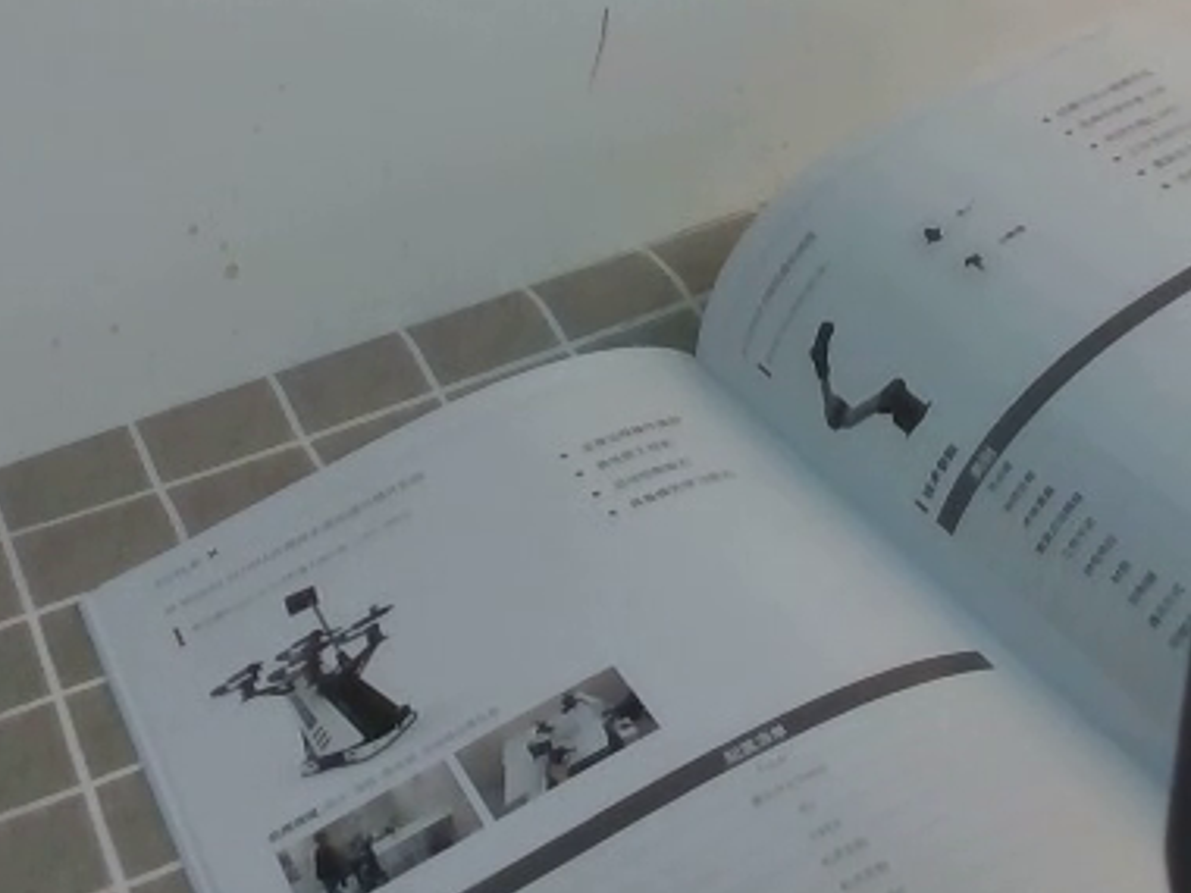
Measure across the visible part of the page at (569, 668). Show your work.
Physical size ≈ 24.1 cm
Opposite edges: (111, 668), (1017, 668)
Size in the image = 1017 − 111 = 906 px
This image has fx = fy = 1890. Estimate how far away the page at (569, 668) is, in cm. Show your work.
Distance = focal length × physical size / size in the image = 1890 × 24.1 / 906 = 50.3 cm
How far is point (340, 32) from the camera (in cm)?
57.7
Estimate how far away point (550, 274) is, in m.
0.668
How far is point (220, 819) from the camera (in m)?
0.467
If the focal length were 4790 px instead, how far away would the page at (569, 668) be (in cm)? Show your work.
Distance = focal length × physical size / size in the image = 4790 × 24.1 / 906 = 127.4 cm
